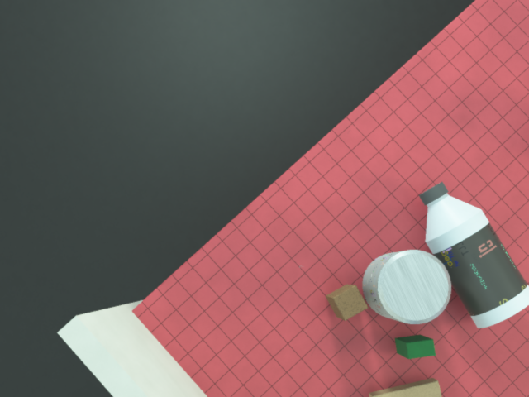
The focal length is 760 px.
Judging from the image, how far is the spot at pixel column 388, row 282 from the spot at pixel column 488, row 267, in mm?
120
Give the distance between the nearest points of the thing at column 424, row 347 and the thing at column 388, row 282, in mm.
21
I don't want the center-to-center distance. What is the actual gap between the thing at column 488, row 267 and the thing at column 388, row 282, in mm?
13
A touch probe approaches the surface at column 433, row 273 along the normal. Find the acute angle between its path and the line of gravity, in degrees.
0
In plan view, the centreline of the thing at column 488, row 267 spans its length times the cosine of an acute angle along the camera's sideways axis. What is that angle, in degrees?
60
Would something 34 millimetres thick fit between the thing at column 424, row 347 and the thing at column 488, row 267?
Yep
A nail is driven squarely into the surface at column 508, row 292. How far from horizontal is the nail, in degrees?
83
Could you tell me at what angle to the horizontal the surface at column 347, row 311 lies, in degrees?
0
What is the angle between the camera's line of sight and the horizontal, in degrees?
84
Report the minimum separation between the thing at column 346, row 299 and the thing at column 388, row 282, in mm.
10
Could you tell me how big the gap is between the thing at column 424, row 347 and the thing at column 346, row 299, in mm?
55
